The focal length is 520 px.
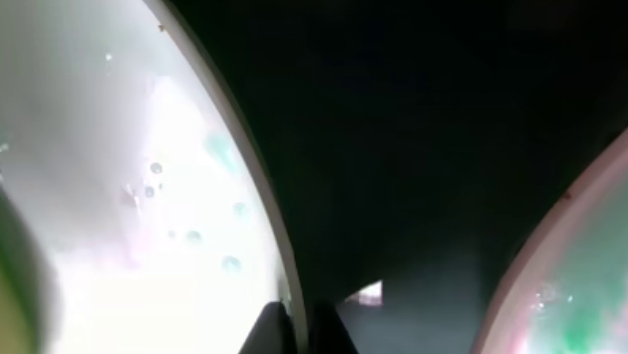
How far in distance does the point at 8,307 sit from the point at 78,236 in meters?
0.03

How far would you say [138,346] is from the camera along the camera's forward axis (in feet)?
0.37

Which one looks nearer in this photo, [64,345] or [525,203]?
[525,203]

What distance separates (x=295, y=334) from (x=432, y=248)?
0.094ft

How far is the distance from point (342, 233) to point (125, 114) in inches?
1.72

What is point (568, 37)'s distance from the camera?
0.236ft

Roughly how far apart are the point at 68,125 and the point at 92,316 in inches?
1.81

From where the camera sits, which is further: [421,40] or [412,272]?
[412,272]

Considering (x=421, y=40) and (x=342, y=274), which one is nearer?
(x=421, y=40)

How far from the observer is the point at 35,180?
9.7 centimetres

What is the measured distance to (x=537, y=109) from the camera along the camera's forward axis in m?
0.08

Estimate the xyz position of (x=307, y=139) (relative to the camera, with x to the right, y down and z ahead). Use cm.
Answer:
(-0.1, -0.6, 8.7)

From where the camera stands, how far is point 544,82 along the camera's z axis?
0.248 ft

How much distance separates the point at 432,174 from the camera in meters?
0.09

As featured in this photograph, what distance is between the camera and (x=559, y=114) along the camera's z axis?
0.08m

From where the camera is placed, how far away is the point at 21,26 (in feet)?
0.27

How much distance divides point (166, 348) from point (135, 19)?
0.07m

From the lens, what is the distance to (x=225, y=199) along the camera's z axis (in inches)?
3.57

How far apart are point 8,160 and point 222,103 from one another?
0.151ft

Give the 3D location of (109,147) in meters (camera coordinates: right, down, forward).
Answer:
(-0.037, -0.005, 0.090)

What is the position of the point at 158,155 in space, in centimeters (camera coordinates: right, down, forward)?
(-2.7, -0.4, 8.9)
